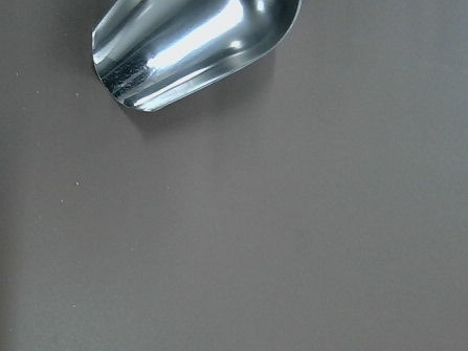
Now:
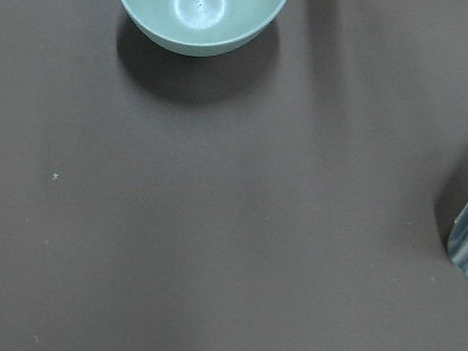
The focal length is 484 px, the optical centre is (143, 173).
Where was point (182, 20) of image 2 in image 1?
out of view
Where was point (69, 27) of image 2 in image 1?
out of view
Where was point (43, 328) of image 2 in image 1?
out of view
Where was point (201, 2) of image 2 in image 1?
out of view
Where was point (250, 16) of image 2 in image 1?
out of view
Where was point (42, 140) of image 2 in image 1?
out of view
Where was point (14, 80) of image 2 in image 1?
out of view
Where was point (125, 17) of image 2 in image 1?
out of view
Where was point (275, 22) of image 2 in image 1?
out of view
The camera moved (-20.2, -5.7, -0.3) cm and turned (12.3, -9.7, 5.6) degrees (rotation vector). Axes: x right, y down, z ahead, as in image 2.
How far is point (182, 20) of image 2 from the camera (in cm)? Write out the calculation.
Match in image 1: out of view, so can't triangulate
Depth by eye ≈ 40.3 cm
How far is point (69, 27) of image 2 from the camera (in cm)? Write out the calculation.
Match in image 1: out of view, so can't triangulate
Depth by eye ≈ 42.0 cm
